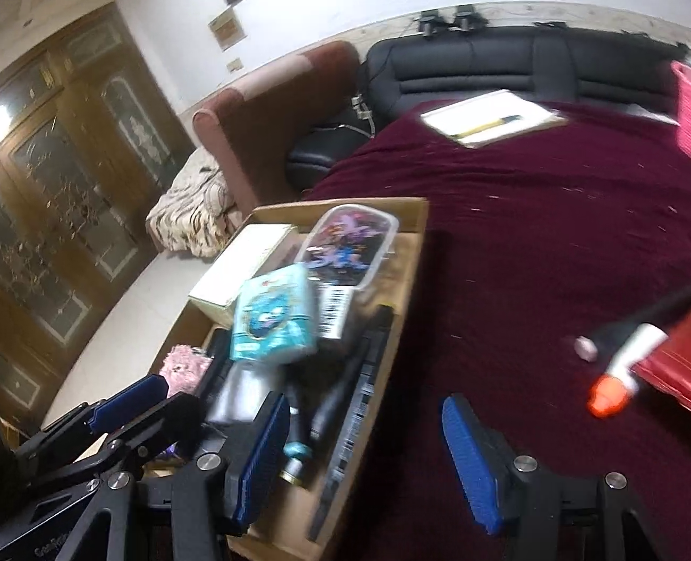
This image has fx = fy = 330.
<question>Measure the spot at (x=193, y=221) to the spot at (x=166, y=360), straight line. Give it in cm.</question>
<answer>183.5 cm</answer>
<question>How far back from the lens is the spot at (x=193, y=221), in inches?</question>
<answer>72.3 in</answer>
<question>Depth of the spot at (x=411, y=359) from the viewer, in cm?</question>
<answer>22.2 cm</answer>
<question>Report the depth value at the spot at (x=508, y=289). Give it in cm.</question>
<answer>23.1 cm</answer>
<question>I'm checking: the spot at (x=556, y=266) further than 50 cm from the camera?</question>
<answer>no</answer>
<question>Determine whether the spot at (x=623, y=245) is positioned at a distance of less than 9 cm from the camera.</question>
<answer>no</answer>
